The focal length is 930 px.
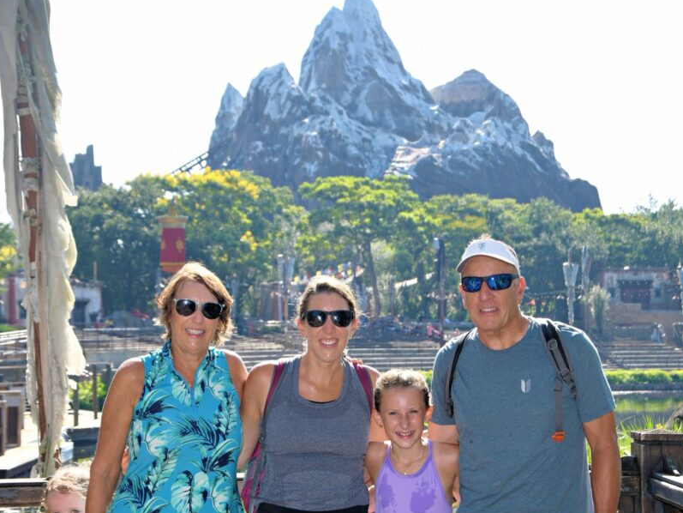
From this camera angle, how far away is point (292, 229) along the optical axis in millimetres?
58921

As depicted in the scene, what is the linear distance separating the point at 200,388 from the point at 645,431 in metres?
2.13

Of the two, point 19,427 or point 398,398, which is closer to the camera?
point 398,398

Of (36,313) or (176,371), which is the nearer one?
(176,371)

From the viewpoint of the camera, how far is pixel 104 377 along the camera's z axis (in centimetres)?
2693

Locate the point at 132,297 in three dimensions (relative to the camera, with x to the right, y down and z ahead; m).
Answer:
(-11.75, 2.29, 52.91)

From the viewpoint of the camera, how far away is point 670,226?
6014 cm

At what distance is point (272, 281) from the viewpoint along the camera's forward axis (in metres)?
56.1

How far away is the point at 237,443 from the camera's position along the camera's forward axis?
2.75 m

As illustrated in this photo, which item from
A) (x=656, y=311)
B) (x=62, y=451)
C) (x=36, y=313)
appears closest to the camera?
(x=36, y=313)

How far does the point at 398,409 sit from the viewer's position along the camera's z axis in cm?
289

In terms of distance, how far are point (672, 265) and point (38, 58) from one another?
55347mm

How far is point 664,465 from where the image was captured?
3.97 meters

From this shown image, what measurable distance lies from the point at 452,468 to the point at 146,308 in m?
53.2

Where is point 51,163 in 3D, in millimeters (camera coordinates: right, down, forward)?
(-1816, -583, 5925)

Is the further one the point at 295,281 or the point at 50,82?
the point at 295,281

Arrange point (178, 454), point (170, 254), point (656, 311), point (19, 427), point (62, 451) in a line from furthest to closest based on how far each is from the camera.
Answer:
point (656, 311) → point (170, 254) → point (19, 427) → point (62, 451) → point (178, 454)

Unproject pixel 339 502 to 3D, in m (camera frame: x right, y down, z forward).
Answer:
(0.00, 0.73, 2.76)

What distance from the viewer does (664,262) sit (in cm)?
5709

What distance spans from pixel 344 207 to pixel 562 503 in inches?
1863

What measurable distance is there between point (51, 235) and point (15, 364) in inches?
951

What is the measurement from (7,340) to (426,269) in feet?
79.3

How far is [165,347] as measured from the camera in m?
2.85
